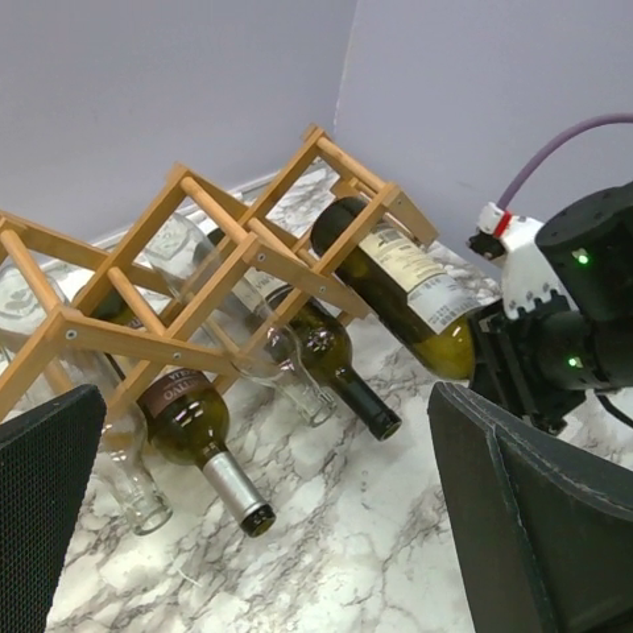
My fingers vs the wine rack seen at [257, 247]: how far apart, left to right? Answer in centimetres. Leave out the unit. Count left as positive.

+1.7

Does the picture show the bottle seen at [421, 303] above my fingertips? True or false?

True.

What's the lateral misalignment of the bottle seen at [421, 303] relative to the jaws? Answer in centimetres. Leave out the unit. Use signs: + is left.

-12.1

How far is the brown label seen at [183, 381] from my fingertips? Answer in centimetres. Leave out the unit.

35.1

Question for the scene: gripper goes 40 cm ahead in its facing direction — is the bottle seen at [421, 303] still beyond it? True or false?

False.

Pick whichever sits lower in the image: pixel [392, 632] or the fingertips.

Pixel [392, 632].

